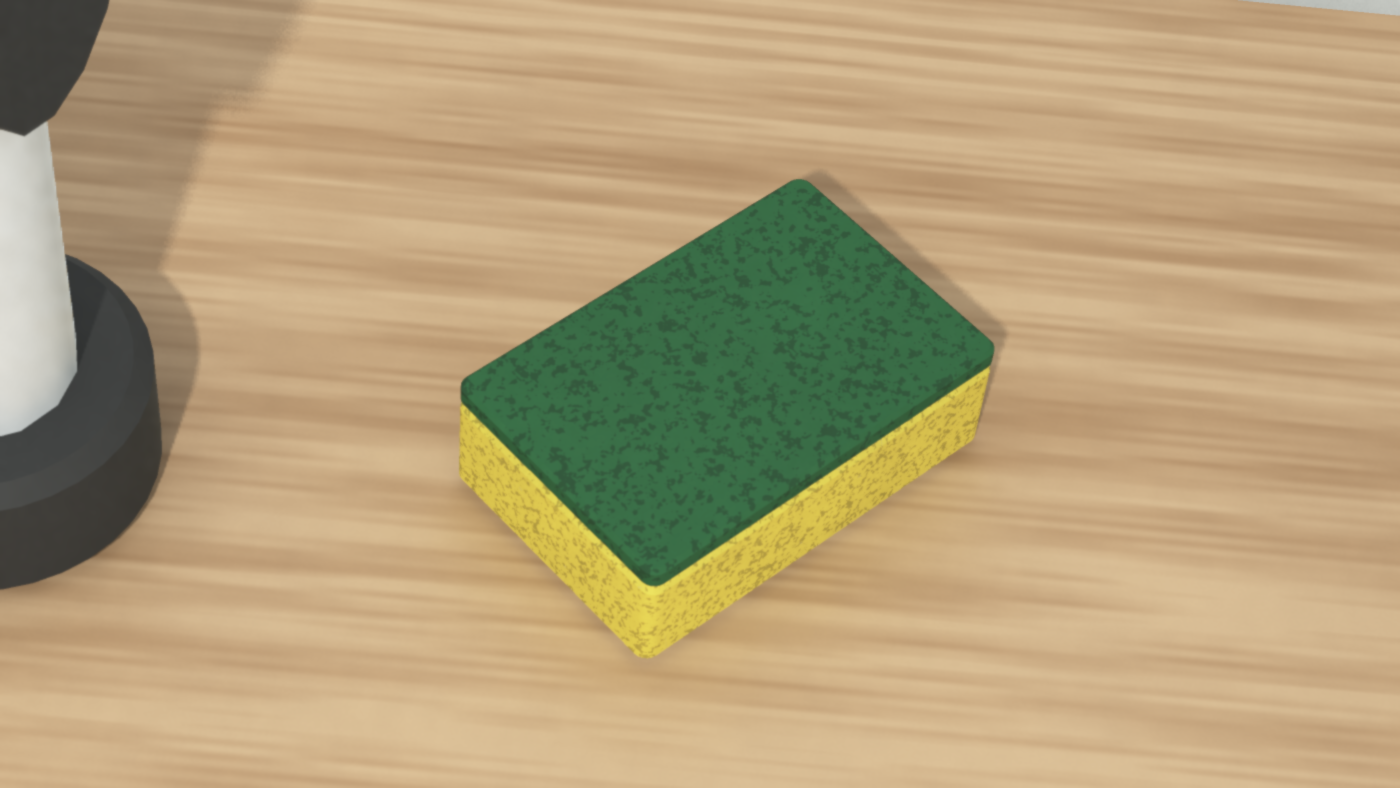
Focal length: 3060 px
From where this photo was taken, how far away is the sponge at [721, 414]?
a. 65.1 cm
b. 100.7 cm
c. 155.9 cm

a.

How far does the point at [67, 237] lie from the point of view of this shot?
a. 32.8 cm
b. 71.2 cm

b.

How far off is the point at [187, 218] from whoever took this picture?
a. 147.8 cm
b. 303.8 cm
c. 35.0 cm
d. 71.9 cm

d.

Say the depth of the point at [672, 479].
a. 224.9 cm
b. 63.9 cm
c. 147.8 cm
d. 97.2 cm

b.

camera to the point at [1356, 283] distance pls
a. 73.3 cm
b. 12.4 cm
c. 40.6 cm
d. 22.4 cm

a.

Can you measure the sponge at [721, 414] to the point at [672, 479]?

2.1 cm

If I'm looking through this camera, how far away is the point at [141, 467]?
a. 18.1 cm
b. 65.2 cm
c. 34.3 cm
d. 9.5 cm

b.

